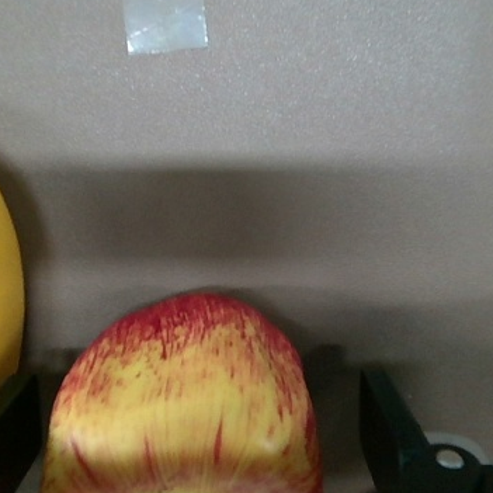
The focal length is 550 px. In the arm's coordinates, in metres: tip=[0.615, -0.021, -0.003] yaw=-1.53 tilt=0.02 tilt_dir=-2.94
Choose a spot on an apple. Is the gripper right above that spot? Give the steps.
Apple: at (186, 403)
Spot straight below the gripper: (203, 384)
Gap right in the image ≈ 0.000 m
Gap up in the image ≈ 0.022 m, after correcting for the viewing angle (in raw pixels, the point is below the landing spot)
Image right, in the arm's axes = (cos(yaw), sin(yaw)) = (cos(-1.53), sin(-1.53)) = (0.041, -0.999)
Image up, in the arm's axes = (-sin(yaw), cos(yaw)) = (0.999, 0.041)
Move = gap right * image right + gap up * image up = 0.000 * (0.041, -0.999) + 0.022 * (0.999, 0.041) = (0.022, 0.001) m
Target = tip + move = (0.615, -0.021) + (0.022, 0.001) = (0.637, -0.020) m
Distance to move = sqrt(0.022^2 + 0.001^2) = 0.022 m
Lined up (within 0.02 m)? 0.022 >= 0.02, so no
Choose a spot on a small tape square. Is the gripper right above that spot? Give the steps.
Small tape square: at (165, 0)
Spot straight below the gripper: (203, 384)
Gap right in the image ≈ -0.008 m
Gap up in the image ≈ 0.114 m
Image right, in the arm's axes = (cos(yaw), sin(yaw)) = (cos(-1.53), sin(-1.53)) = (0.041, -0.999)
Image up, in the arm's axes = (-sin(yaw), cos(yaw)) = (0.999, 0.041)
Move = gap right * image right + gap up * image up = -0.008 * (0.041, -0.999) + 0.114 * (0.999, 0.041) = (0.114, 0.013) m
Target = tip + move = (0.615, -0.021) + (0.114, 0.013) = (0.729, -0.008) m
Distance to move = sqrt(0.114^2 + 0.013^2) = 0.115 m
Lined up (within 0.02 m)? 0.115 >= 0.02, so no
